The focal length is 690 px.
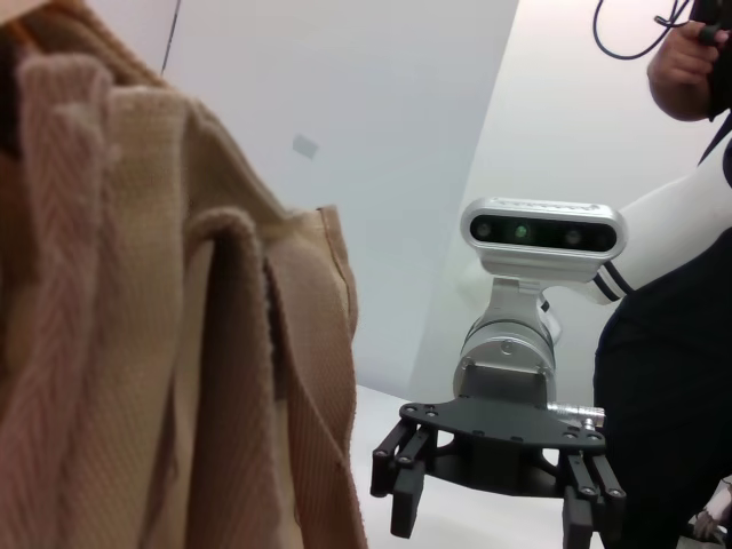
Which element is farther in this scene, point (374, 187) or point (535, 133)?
point (535, 133)

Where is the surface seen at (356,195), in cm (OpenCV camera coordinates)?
(-0.2, -9.3, 78.6)

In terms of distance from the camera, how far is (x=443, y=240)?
78.8 centimetres

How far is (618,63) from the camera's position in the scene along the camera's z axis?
1.613 m

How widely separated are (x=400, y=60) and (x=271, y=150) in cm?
17.5

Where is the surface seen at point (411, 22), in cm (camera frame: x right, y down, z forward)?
(5.8, -28.1, 77.0)

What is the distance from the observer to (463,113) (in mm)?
772

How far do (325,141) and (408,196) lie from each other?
0.112 meters

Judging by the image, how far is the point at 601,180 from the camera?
164.9 cm

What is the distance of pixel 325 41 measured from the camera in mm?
775

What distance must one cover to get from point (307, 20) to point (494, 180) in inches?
37.82

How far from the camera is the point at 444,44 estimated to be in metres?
0.769

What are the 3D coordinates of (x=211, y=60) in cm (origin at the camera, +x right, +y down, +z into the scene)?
(-16.4, -24.3, 78.2)

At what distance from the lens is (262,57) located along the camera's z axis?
778mm

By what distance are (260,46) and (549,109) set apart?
3.351 ft

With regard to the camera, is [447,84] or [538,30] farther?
[538,30]

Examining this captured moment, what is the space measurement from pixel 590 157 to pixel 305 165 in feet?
3.470

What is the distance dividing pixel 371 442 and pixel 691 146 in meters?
1.337

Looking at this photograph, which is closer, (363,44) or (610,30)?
(363,44)

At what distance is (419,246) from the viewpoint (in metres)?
0.788

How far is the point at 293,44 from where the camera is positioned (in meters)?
0.776
